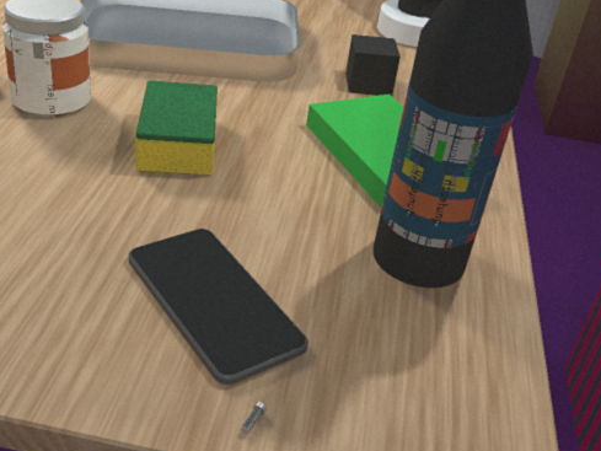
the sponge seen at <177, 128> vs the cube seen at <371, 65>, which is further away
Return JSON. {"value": "cube"}
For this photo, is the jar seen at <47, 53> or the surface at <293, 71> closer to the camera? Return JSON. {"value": "jar seen at <47, 53>"}
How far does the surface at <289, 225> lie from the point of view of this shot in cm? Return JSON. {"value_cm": 63.5}
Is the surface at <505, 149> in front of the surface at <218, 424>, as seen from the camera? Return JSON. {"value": false}
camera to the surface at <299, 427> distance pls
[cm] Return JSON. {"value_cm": 46.9}
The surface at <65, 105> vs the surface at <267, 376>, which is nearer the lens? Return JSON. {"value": "surface at <267, 376>"}
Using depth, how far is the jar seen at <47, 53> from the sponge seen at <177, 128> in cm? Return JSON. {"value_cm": 14.4}
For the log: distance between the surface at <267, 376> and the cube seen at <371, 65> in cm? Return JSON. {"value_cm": 44.1}
